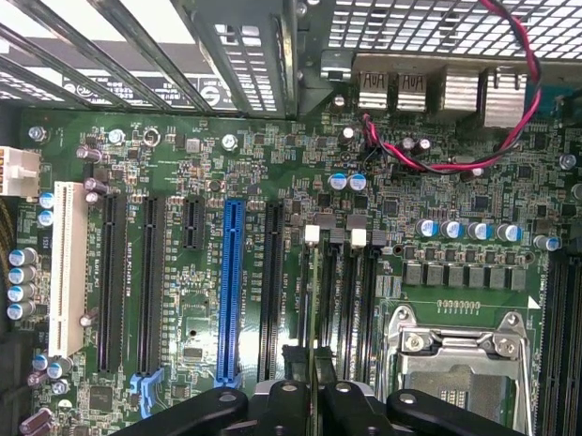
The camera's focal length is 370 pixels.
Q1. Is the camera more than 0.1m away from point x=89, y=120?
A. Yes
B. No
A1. A. Yes

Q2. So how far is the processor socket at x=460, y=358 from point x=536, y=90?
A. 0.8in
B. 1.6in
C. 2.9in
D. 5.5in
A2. D. 5.5in

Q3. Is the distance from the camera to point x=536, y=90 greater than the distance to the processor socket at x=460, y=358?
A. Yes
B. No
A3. B. No

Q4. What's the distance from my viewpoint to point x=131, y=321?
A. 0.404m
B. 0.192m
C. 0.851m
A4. B. 0.192m

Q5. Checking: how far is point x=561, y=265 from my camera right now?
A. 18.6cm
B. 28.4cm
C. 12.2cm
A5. A. 18.6cm

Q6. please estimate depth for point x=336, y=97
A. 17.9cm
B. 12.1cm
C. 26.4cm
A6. A. 17.9cm

